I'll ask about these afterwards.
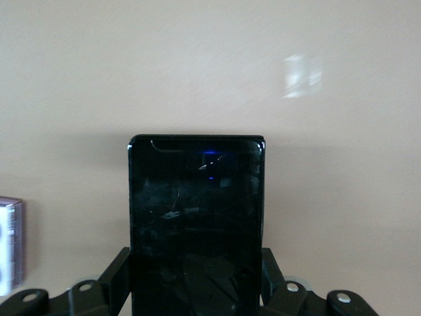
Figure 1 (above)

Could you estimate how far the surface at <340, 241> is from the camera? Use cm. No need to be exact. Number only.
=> 22
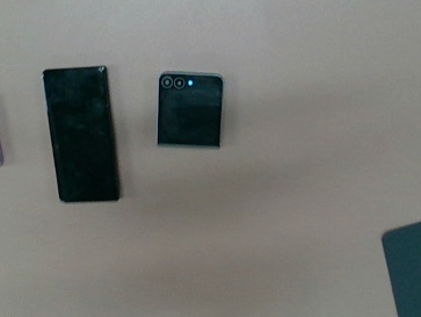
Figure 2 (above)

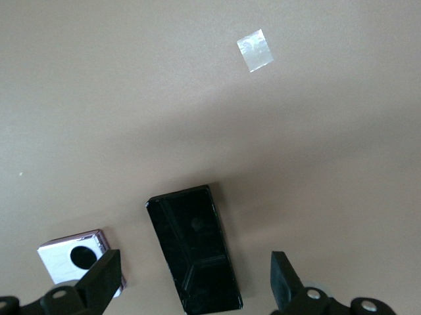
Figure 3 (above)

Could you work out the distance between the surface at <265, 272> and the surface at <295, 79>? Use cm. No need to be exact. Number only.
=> 22
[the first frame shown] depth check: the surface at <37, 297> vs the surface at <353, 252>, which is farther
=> surface at <353, 252>
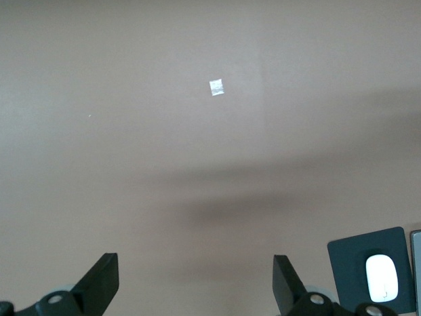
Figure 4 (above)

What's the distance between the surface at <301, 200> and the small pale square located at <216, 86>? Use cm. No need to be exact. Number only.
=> 30
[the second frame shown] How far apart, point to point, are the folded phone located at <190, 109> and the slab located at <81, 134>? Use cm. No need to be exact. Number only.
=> 13
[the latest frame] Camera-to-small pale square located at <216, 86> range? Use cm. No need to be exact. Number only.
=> 54
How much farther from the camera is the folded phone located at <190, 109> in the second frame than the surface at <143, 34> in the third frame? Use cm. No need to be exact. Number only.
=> 27
